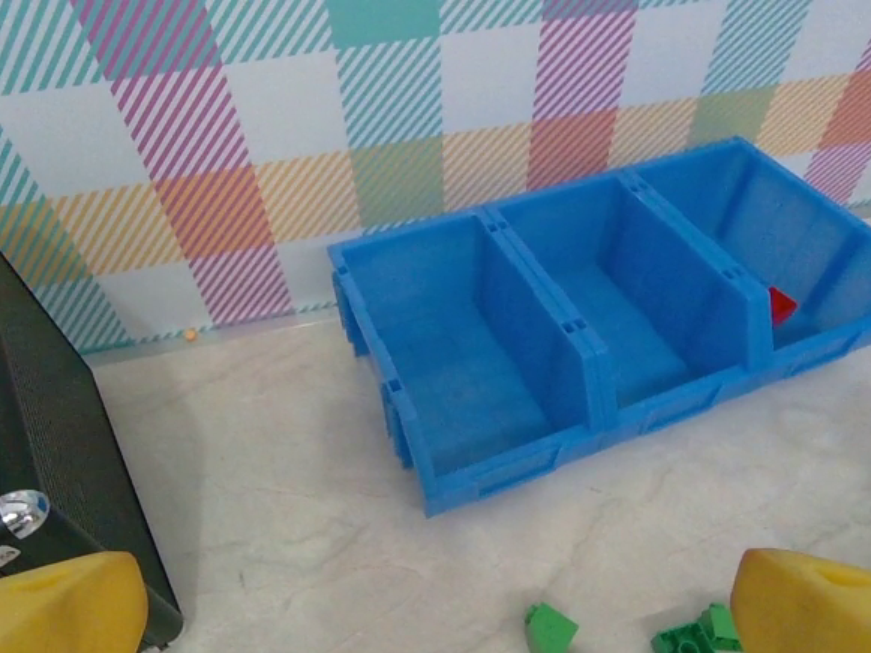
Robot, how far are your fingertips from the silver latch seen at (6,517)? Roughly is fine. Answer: 25 centimetres
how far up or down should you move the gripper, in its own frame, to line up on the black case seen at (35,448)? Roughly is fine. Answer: down 10 centimetres
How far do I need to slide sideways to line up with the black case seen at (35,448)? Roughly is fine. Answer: left 20 centimetres
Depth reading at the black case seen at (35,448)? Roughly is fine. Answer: 30 centimetres
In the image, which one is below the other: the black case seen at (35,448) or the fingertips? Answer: the fingertips
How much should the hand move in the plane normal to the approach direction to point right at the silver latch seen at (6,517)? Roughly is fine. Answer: left 19 centimetres, then down 10 centimetres
